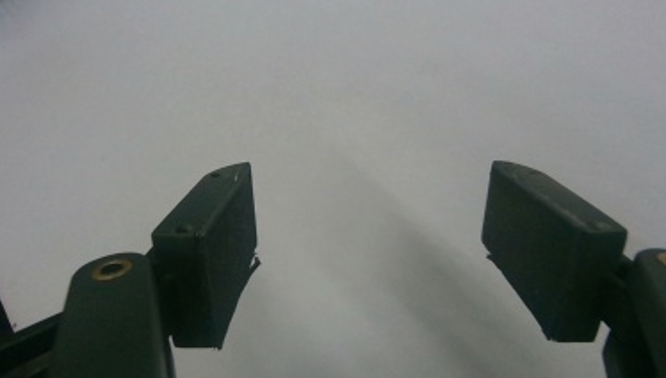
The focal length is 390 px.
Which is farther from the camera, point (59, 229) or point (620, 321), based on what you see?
point (59, 229)

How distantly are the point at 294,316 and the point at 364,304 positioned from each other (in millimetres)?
26

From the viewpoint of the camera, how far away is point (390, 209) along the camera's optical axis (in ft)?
0.49

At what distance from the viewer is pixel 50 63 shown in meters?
0.24

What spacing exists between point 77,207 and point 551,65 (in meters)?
0.23

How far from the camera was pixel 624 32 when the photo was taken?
0.544ft

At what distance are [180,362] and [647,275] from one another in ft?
0.46

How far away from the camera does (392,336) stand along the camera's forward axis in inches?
5.07

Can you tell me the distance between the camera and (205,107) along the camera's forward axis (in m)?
0.20

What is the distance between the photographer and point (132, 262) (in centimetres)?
7.2

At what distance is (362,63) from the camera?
0.622 feet

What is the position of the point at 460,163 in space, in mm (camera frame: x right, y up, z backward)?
(51, 10, -154)

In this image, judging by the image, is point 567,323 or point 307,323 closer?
point 567,323

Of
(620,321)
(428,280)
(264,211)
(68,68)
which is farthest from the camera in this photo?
(68,68)

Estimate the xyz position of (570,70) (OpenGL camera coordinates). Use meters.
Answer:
(0.102, 0.051, -0.163)

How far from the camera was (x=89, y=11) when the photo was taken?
263 millimetres

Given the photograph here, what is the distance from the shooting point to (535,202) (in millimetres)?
81

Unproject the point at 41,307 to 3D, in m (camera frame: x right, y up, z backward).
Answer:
(-0.122, -0.050, -0.163)

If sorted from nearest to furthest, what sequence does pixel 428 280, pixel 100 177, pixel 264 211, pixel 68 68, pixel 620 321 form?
pixel 620 321, pixel 428 280, pixel 264 211, pixel 100 177, pixel 68 68

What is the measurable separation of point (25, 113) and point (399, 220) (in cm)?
22.4

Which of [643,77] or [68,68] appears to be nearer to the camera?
[643,77]

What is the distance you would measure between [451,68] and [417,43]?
0.076ft

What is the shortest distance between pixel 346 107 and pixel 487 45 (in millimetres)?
72
